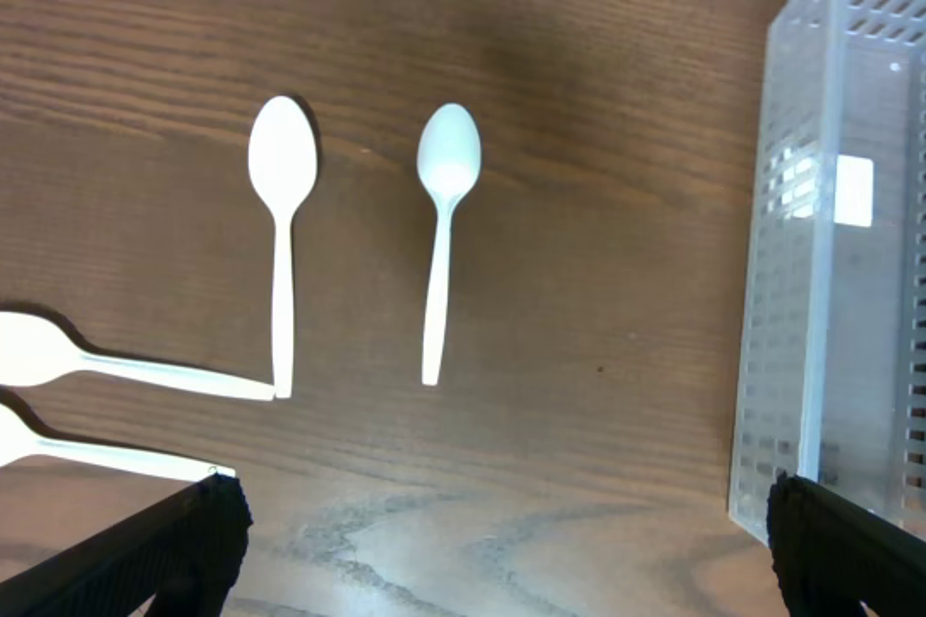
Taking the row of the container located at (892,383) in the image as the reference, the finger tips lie below it.
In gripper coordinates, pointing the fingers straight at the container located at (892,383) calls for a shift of 245 millimetres to the right and 121 millimetres down.
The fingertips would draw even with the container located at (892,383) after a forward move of 220 millimetres.
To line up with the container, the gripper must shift right.
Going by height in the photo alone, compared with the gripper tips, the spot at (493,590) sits lower.
